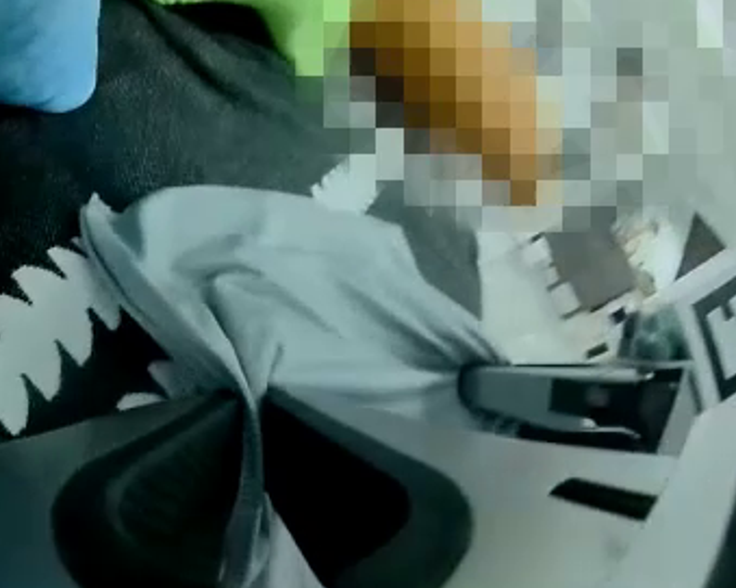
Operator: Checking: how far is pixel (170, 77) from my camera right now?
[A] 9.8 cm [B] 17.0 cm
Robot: B
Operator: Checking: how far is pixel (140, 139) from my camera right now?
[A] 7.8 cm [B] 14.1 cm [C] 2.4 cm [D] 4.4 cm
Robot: B
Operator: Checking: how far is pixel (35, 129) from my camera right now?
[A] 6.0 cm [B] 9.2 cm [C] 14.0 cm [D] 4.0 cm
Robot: B
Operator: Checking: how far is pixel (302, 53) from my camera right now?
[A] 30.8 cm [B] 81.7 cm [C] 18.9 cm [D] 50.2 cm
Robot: A
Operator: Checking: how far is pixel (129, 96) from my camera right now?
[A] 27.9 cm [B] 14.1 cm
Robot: B
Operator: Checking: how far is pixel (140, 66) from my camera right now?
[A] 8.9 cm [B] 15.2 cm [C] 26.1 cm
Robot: B
